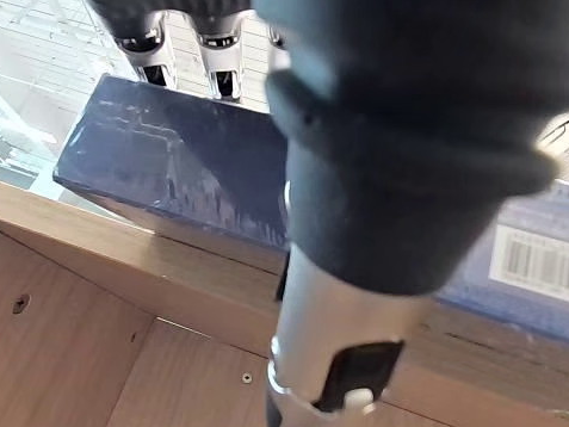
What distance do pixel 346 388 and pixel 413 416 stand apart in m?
0.350

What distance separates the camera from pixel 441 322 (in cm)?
13.8

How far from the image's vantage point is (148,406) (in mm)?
379

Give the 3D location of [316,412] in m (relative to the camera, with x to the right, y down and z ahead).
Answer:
(0.007, 0.045, 0.084)

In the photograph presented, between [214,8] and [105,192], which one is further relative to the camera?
[105,192]

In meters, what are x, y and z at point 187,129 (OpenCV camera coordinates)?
(-0.032, -0.028, 0.119)

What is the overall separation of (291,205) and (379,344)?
3.2 cm

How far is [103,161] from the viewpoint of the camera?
0.115m

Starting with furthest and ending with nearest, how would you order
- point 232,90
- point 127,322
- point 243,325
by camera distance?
1. point 127,322
2. point 243,325
3. point 232,90

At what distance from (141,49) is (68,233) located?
84mm

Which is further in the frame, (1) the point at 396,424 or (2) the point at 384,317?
(1) the point at 396,424

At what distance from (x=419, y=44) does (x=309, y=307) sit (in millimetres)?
46

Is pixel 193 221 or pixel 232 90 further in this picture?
pixel 232 90

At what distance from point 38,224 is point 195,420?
11.86 inches

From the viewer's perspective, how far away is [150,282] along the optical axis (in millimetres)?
179

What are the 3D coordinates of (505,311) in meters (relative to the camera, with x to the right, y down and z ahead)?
(0.065, 0.029, 0.111)

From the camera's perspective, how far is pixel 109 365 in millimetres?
327

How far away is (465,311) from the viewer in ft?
0.373

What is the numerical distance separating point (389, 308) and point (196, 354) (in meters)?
0.379

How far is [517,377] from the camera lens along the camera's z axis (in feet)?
0.480

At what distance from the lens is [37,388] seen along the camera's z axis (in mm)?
249

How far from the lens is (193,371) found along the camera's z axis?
0.393 m

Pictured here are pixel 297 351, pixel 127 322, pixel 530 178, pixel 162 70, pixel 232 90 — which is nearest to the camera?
pixel 530 178
